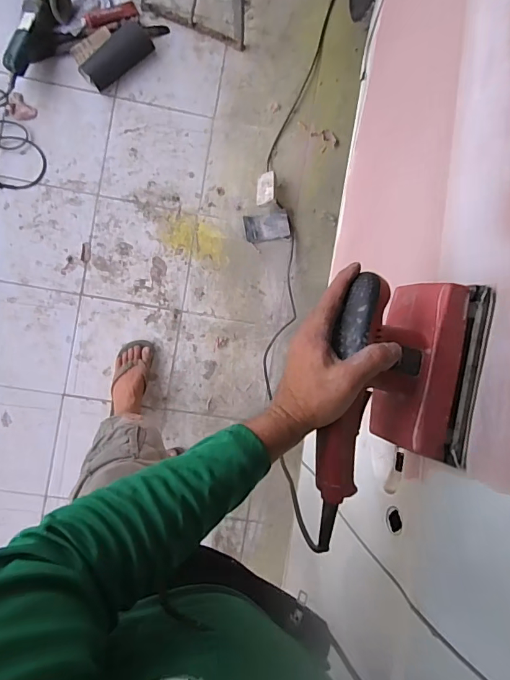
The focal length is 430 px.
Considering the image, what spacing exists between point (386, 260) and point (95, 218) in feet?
3.202

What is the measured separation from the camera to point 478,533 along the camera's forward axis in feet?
1.412

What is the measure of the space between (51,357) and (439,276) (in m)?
1.163

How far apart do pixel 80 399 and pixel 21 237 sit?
0.526 metres

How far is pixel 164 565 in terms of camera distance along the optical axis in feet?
1.166

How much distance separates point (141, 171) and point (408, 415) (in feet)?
3.857

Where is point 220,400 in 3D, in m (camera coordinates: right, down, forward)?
(-0.109, 0.191, 1.367)

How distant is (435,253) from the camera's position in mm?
539

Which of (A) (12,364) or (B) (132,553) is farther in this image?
(A) (12,364)

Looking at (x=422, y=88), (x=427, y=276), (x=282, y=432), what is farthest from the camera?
(x=422, y=88)

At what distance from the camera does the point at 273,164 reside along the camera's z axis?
1394 mm

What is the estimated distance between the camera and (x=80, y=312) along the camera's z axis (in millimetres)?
1315

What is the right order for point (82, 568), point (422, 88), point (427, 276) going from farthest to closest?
1. point (422, 88)
2. point (427, 276)
3. point (82, 568)

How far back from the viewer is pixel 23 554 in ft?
0.995

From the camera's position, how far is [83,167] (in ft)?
4.286

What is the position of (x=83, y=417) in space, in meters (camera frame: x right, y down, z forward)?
(-0.532, 0.239, 1.323)

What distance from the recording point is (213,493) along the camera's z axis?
1.204 ft

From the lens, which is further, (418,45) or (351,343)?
(418,45)

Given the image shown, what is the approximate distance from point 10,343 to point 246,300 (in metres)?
0.739

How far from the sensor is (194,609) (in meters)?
0.388

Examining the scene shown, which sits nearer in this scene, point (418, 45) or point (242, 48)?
point (418, 45)

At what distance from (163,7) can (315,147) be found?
2.156 ft

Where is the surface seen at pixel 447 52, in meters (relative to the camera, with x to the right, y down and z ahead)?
(0.269, -0.403, 0.610)
